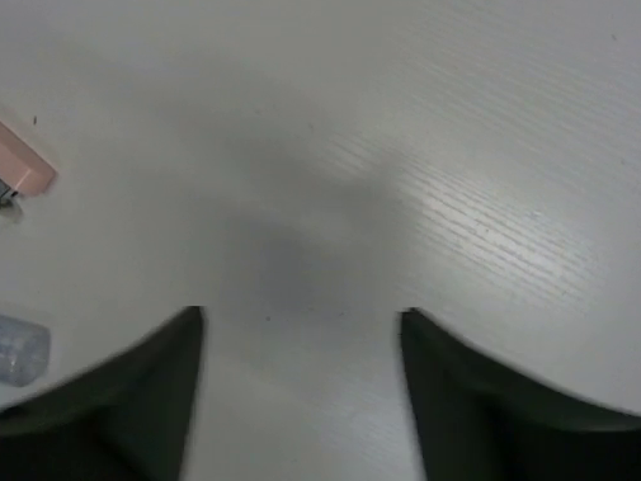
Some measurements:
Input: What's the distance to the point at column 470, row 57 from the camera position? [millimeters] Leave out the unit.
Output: 255
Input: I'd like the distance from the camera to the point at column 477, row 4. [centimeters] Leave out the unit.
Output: 25.2
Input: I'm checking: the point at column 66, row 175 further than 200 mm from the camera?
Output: yes
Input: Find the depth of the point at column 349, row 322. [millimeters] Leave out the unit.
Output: 275
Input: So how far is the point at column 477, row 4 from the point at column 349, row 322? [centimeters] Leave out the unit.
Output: 17.7
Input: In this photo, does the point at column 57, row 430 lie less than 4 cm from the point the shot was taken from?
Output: no
